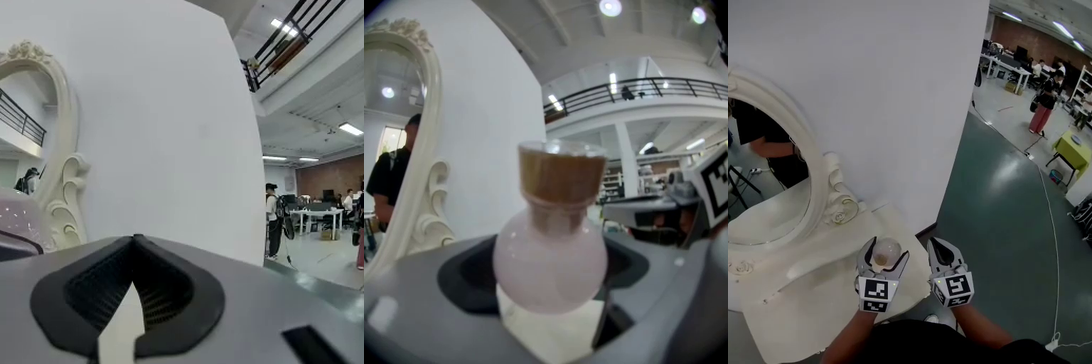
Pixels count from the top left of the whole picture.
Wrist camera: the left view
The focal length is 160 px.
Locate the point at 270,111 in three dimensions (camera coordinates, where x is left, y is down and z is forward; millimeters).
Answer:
(-1451, -1043, 2370)

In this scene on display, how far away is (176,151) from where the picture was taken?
45.3cm

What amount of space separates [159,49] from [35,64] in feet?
1.474

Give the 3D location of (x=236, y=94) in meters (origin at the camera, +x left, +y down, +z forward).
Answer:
(-0.220, -0.315, 0.558)

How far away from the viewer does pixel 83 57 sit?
36.2cm

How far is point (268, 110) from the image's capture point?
2.408 metres

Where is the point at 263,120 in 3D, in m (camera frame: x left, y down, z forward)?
(-1.439, -0.988, 2.642)

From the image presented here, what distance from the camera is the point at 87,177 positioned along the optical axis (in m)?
0.365

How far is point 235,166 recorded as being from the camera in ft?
1.697

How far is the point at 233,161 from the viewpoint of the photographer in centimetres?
51.6

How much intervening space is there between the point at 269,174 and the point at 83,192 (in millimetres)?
5294

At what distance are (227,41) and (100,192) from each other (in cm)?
83.2

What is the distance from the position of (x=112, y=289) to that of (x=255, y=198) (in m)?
0.530

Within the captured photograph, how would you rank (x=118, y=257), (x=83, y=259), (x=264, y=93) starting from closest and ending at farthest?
(x=83, y=259)
(x=118, y=257)
(x=264, y=93)

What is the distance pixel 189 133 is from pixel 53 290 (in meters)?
0.474

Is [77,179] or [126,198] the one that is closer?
[77,179]

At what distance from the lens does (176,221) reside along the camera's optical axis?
438 mm

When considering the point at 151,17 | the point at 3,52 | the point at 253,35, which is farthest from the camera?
the point at 253,35

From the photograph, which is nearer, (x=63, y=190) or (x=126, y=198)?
(x=63, y=190)

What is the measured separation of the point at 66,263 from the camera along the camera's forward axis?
0.058 meters

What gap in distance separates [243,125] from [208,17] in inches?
24.60

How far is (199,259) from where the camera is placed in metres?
0.085

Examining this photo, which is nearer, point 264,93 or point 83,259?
point 83,259
